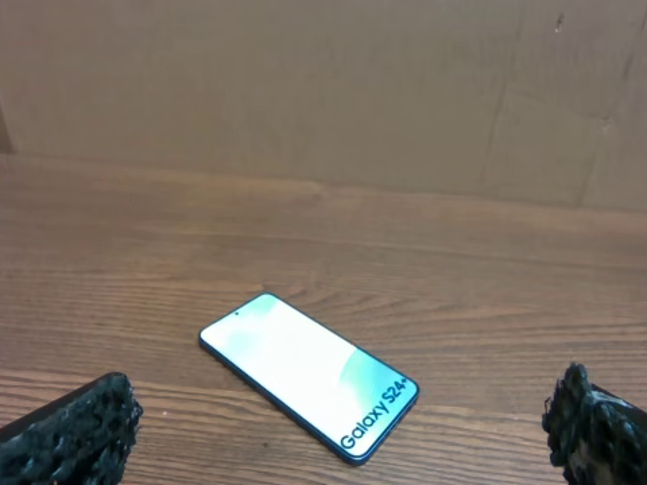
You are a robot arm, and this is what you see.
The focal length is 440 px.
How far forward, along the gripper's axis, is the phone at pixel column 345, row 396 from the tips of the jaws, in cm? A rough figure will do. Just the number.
14
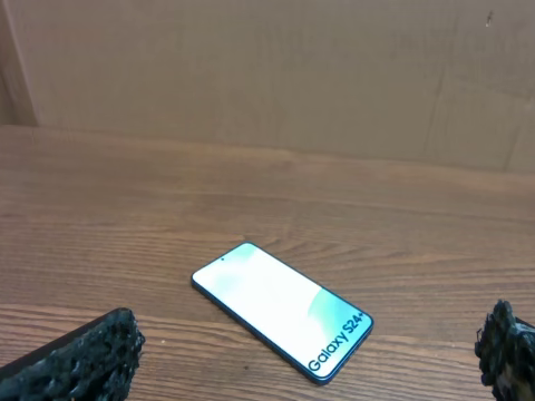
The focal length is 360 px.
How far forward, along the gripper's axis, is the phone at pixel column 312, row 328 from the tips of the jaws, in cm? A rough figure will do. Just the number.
14
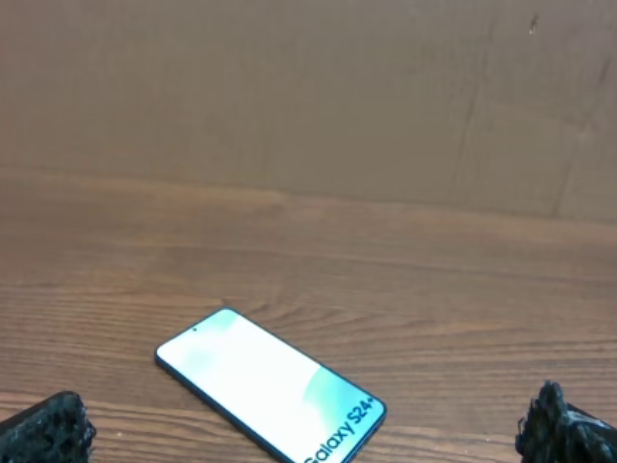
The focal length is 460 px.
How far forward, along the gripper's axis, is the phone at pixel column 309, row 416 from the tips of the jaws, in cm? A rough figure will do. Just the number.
14
